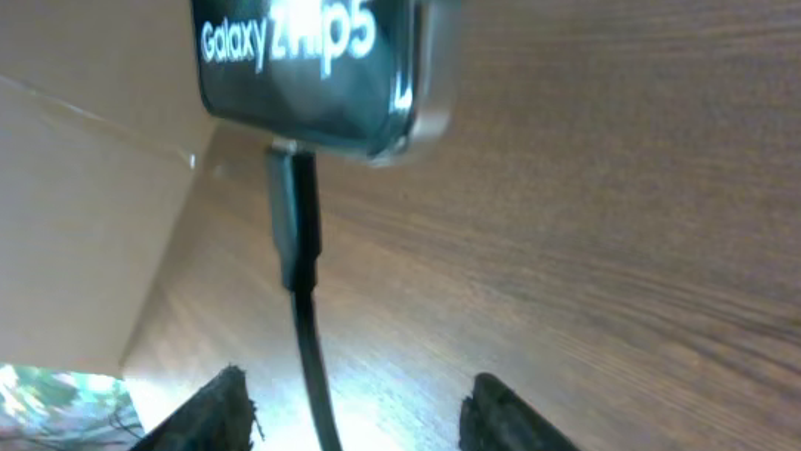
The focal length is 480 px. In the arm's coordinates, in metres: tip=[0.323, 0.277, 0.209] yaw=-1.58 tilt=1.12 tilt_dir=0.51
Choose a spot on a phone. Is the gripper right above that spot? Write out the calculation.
Phone: at (325, 27)
Going straight down, the gripper lands at: (689, 433)
Offset right in the picture ≈ 0.040 m, after correcting for the viewing angle (in raw pixels, the point is left of the landing spot)
Offset up in the picture ≈ 0.034 m
Picture right, in the arm's axes = (cos(yaw), sin(yaw)) = (cos(-1.58), sin(-1.58)) = (-0.009, -1.000)
Picture up, in the arm's axes = (-sin(yaw), cos(yaw)) = (1.000, -0.009)
Move = offset right × picture right + offset up × picture up = 0.040 × (-0.009, -1.000) + 0.034 × (1.000, -0.009) = (0.034, -0.040) m
Target = tip + move = (0.323, 0.277) + (0.034, -0.040) = (0.357, 0.237) m
Distance to move = √(0.034² + (-0.040)²) = 0.052 m
Lined up (within 0.02 m)? 0.052 ≥ 0.02, so no
